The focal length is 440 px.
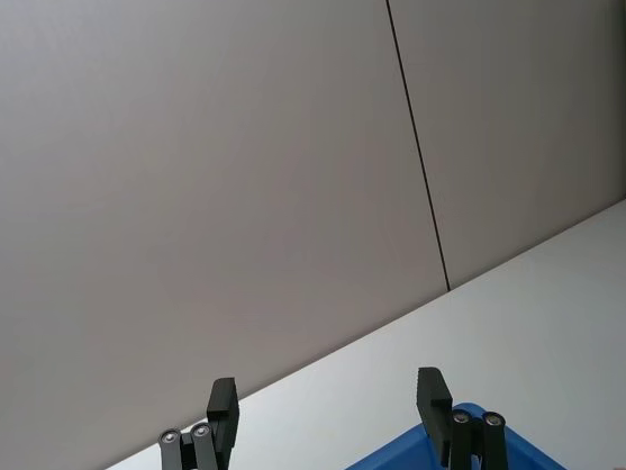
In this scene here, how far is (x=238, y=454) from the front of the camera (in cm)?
47.9

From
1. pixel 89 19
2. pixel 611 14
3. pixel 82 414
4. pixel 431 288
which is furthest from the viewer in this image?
pixel 611 14

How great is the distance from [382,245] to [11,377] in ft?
1.56

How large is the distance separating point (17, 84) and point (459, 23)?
21.57 inches

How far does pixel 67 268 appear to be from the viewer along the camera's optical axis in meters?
0.47

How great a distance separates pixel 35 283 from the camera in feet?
1.51

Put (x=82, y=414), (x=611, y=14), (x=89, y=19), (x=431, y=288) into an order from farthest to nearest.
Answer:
(x=611, y=14) → (x=431, y=288) → (x=82, y=414) → (x=89, y=19)

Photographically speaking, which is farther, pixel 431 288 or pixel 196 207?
pixel 431 288

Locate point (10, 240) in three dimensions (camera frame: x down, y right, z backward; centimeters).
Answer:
(0.5, -31.2, -44.6)

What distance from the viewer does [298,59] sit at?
536 millimetres

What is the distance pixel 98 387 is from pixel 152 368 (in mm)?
62

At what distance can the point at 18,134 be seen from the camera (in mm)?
435

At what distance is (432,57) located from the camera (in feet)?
2.00

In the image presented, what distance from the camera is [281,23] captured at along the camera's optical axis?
1.710 ft

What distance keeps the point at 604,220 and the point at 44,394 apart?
33.76 inches

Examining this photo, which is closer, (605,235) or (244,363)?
(244,363)

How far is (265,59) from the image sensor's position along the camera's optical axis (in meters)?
0.52

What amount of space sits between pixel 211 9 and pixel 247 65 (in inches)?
2.74

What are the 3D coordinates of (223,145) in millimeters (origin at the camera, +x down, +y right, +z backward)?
(-105, -106, -518)

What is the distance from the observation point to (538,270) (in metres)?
0.67

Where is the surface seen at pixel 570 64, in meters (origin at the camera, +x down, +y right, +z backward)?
(-0.271, 0.409, -0.709)

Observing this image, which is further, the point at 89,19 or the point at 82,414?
the point at 82,414

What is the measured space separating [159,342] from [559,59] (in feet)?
2.36
